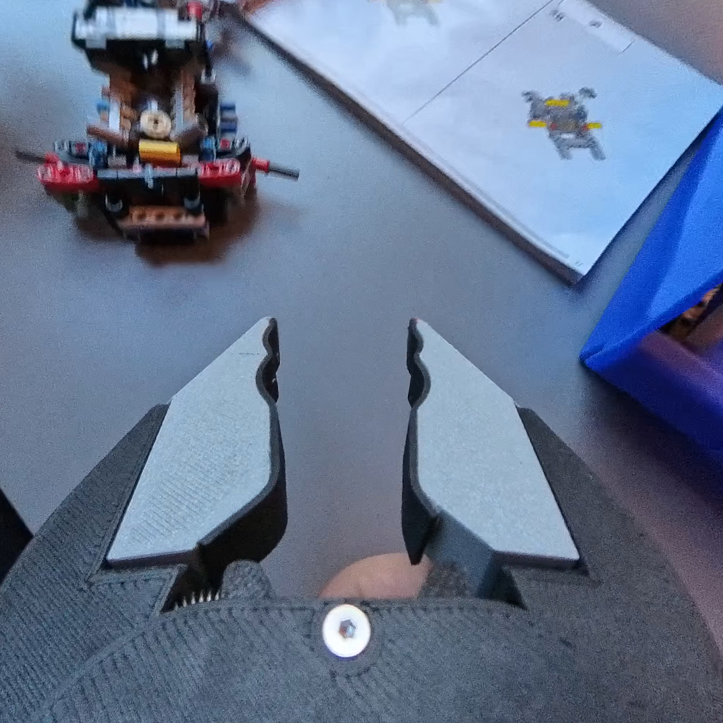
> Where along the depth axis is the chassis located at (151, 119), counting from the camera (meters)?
0.174
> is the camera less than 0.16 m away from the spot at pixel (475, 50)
No
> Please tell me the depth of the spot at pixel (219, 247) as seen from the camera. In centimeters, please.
19.7
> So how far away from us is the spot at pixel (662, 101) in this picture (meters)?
0.265
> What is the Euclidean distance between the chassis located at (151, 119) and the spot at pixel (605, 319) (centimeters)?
23.9
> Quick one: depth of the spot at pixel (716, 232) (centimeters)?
15.4
